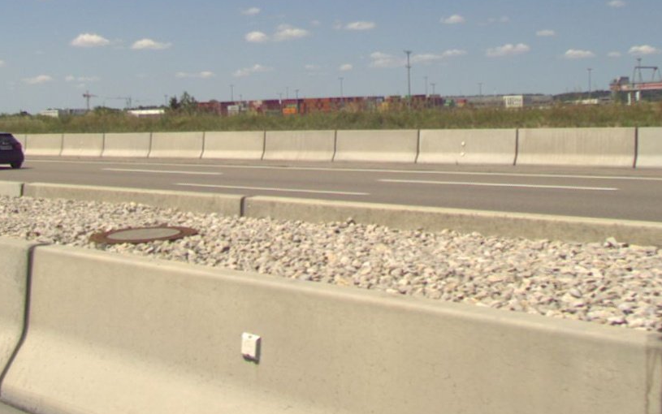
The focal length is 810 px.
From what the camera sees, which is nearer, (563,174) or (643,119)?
(563,174)

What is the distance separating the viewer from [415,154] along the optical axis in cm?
2720

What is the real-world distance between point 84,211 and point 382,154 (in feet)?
68.8

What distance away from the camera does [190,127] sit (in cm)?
3909

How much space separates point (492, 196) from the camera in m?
15.8

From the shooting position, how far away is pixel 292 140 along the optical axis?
1202 inches

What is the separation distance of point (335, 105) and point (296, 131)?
1.98m

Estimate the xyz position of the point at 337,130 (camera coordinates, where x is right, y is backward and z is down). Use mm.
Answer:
(222, -29310, -2721)

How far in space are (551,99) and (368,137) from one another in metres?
6.51

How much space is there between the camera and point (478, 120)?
97.0 ft

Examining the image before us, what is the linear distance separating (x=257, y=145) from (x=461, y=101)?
801 centimetres

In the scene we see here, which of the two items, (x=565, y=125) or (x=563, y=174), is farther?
(x=565, y=125)

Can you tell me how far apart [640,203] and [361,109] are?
64.6 feet

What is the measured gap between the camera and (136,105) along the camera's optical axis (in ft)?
137

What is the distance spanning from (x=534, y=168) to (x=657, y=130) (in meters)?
3.48

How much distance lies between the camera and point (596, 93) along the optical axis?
91.0 feet

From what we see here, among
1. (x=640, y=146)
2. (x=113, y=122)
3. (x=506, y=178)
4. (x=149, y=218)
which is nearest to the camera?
(x=149, y=218)

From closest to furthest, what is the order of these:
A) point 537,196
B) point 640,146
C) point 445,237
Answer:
point 445,237, point 537,196, point 640,146

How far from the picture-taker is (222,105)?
38849mm

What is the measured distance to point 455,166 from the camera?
25.7 metres

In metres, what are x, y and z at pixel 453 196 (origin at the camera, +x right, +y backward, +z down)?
(2.39, -16.18, -0.24)

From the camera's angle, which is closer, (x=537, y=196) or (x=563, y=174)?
(x=537, y=196)

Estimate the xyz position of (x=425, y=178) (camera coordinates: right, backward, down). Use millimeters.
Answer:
(2422, -21306, -736)
